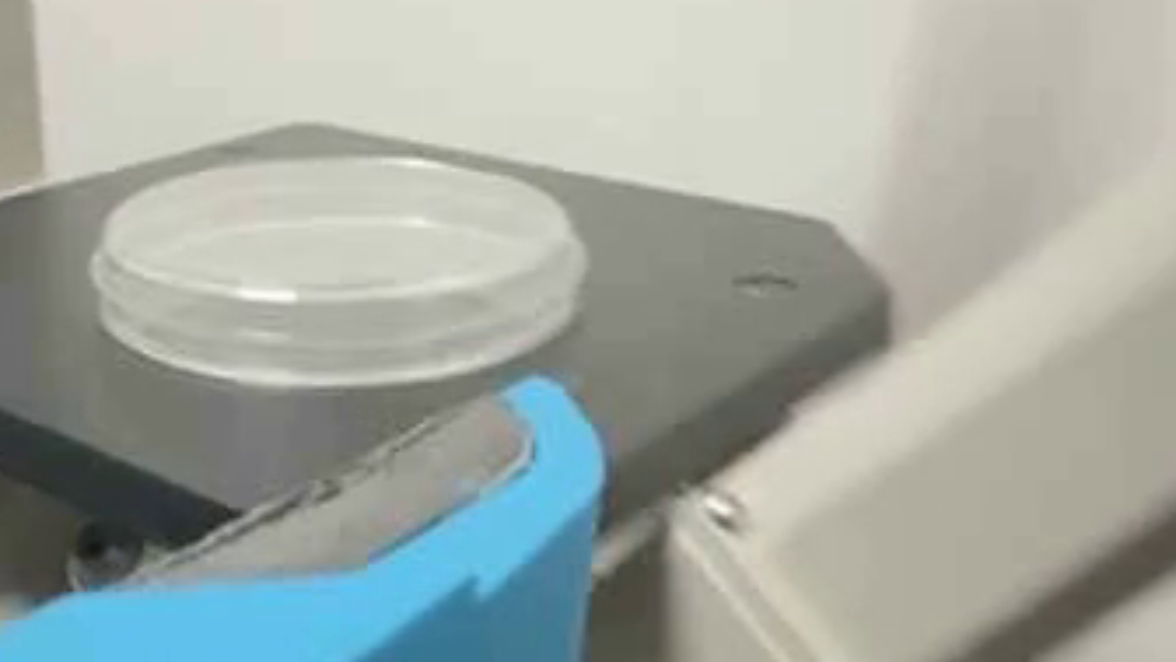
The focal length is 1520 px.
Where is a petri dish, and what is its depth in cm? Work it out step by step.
Pixel: (309, 271)
Edge pixels: (92, 273), (582, 273)
Span in pixels = 582 - 92 = 490 px
Real span: about 8.8 cm
Depth = focal length * real span / span in pixels = 1520 * 8.8 / 490 = 27.3 cm
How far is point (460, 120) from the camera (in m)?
0.55
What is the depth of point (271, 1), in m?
0.60
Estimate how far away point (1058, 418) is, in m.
0.19
